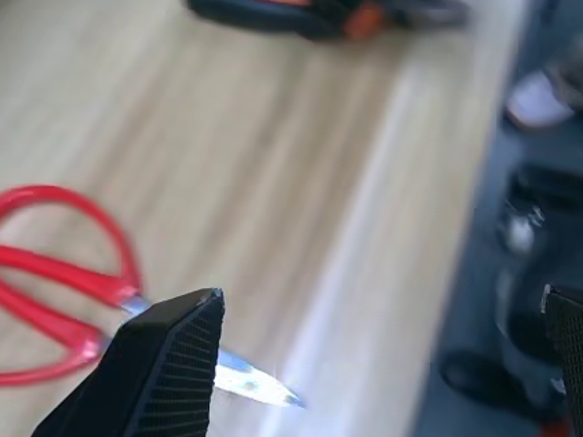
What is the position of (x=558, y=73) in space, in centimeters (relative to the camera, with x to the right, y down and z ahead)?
(52.2, -28.4, 103.5)

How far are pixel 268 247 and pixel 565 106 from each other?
1.001 metres

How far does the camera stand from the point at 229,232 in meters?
0.252

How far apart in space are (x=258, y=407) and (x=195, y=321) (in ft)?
0.452

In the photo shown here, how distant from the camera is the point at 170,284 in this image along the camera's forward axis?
0.791 feet

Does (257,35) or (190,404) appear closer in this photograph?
(190,404)

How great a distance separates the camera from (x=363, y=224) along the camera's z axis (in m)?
0.250

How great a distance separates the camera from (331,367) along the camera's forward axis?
0.220 metres

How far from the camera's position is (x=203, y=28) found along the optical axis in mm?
313

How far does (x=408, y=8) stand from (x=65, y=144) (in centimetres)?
19.0

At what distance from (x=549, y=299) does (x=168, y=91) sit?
235mm

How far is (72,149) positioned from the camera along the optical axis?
10.94 inches

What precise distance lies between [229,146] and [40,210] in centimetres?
9.2

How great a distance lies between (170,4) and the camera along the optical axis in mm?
323

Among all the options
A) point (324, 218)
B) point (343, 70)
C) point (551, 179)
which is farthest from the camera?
point (551, 179)

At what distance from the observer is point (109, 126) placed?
284mm

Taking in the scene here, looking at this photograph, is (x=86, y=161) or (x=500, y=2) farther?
(x=500, y=2)

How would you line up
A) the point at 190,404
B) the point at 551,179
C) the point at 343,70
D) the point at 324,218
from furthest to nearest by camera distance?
1. the point at 551,179
2. the point at 343,70
3. the point at 324,218
4. the point at 190,404

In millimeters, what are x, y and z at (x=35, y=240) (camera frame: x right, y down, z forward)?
(-116, 10, 257)

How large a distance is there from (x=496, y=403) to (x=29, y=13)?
0.809 metres

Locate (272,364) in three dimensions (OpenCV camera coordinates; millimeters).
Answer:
(-8, 60, 222)

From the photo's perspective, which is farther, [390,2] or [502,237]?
[502,237]

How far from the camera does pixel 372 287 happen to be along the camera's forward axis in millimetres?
235
